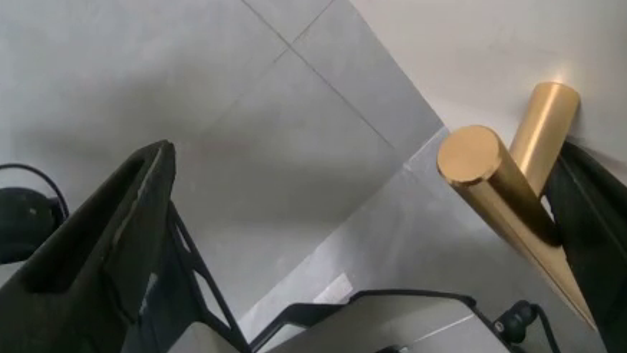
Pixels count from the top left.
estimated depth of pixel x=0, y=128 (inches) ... 25.6
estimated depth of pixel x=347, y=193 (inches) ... 39.0
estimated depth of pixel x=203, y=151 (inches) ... 31.1
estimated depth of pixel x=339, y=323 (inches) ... 24.3
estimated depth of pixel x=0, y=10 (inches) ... 22.1
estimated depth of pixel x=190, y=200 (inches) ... 33.5
